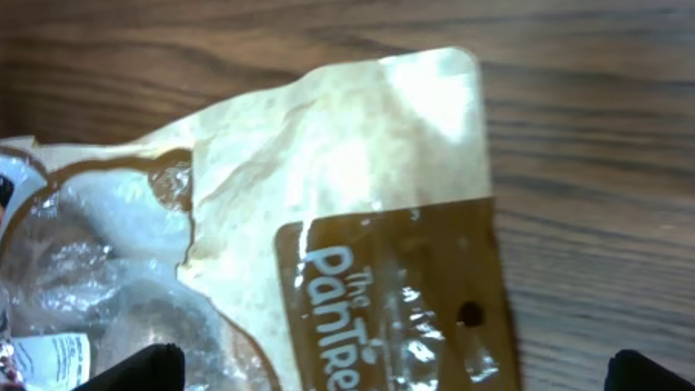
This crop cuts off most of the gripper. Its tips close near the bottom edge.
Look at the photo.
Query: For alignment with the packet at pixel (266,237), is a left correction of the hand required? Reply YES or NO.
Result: YES
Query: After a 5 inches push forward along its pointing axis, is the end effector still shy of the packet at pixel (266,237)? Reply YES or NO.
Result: NO
